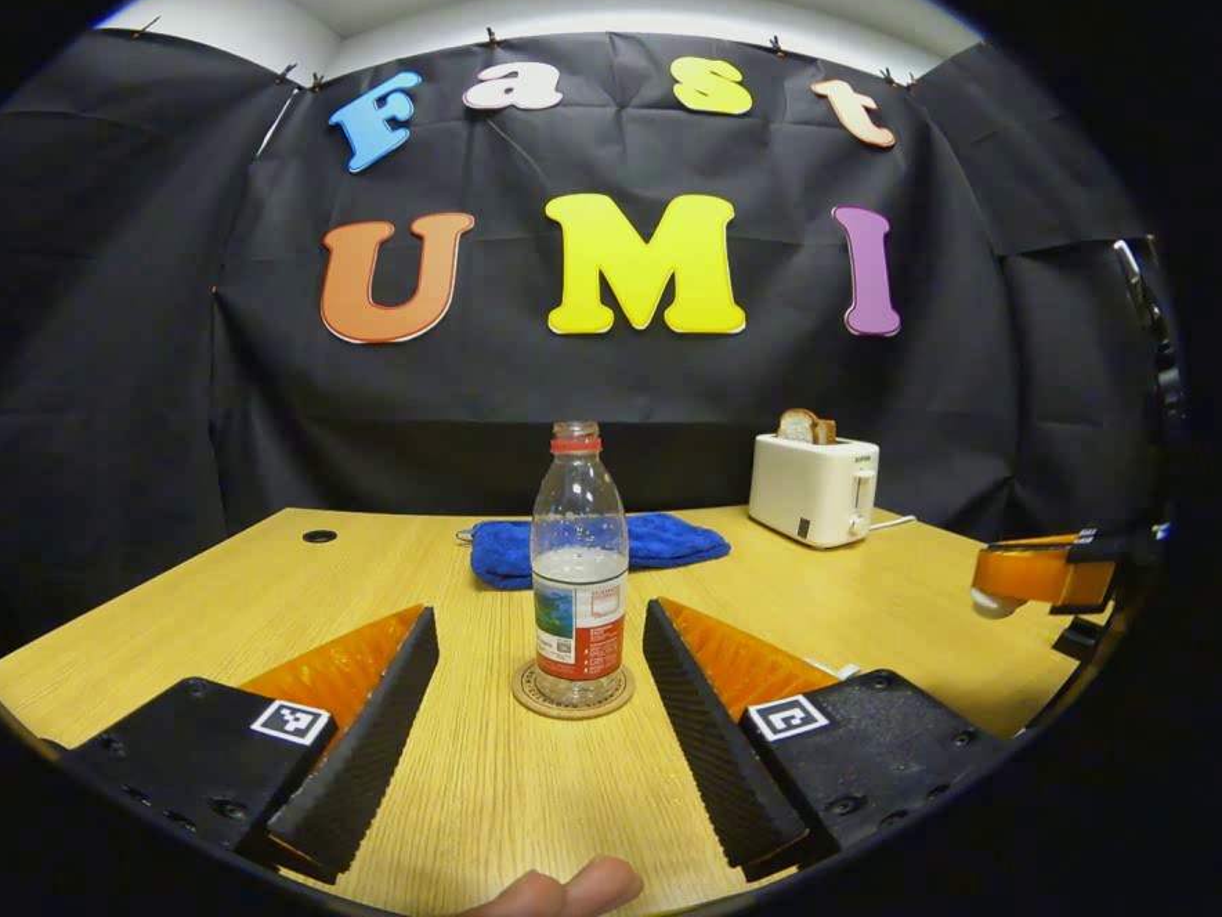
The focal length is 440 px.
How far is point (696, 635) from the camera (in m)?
0.12
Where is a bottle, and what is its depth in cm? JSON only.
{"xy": [578, 513], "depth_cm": 23.5}
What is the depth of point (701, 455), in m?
0.72
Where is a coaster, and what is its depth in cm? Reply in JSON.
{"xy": [534, 700], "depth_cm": 24.8}
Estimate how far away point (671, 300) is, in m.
0.69
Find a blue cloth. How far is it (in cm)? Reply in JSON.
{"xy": [669, 545], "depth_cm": 51.8}
